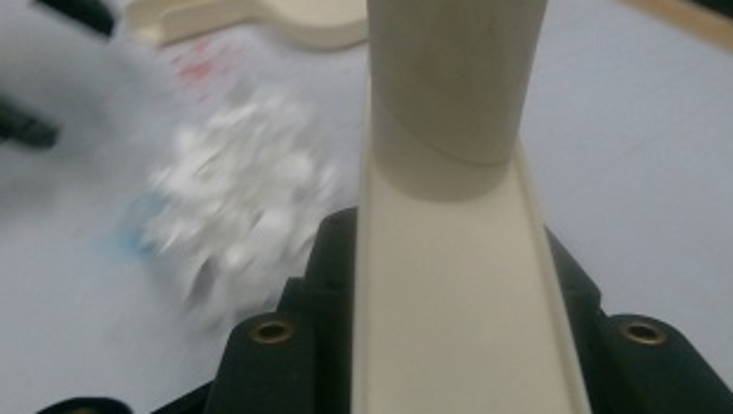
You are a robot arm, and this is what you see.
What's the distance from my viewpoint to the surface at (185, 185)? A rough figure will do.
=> 0.26 m
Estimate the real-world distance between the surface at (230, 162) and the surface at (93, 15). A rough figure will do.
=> 0.10 m
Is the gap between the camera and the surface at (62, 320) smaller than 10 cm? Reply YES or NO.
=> NO
